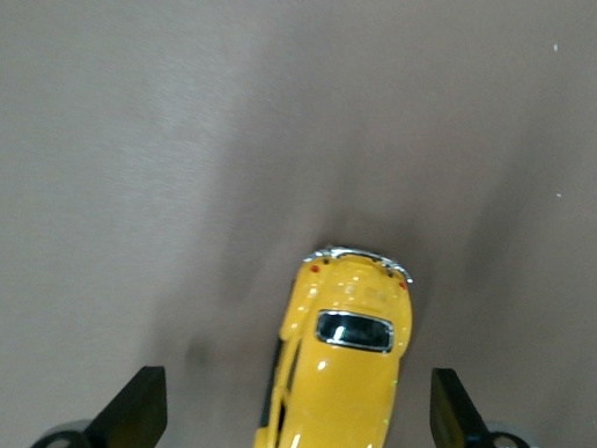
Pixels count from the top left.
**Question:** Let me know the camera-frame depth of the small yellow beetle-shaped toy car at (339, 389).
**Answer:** 14 cm, roughly.

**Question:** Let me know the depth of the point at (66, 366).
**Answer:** 17 cm, roughly.

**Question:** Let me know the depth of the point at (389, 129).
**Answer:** 16 cm, roughly.

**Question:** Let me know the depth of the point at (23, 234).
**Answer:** 17 cm, roughly.

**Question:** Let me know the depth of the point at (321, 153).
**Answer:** 16 cm, roughly.

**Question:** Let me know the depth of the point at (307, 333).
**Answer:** 15 cm, roughly.

